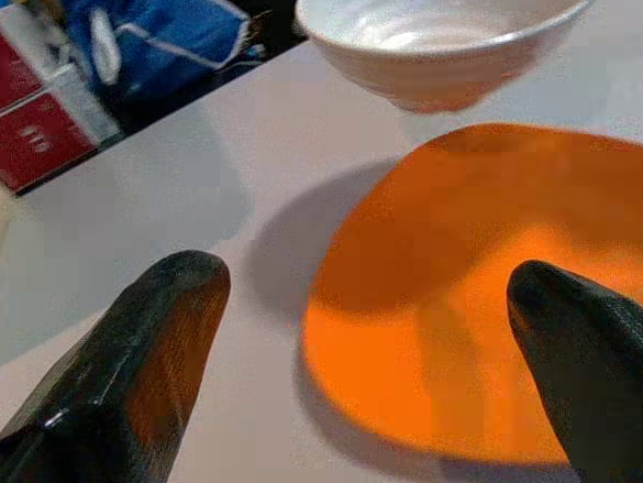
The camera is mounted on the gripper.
Along the viewing direction, how far away is the spot at pixel <300, 6>, in m?

About 0.263 m

How far from the camera would you say the spot at pixel <109, 120> is, in m?

About 0.748 m

hey which is further back, the spot at pixel <412, 296> or the spot at pixel <424, 413>

The spot at pixel <412, 296>

Compared with the spot at pixel <550, 273>, is the spot at pixel <139, 21> farther from the camera?

Yes

How far away from the viewer does the spot at pixel <47, 173> sit, in m?

About 0.721 m

How long would a straight line from the spot at pixel <109, 120> to the spot at pixel <47, 173> be, in m?

About 0.128 m

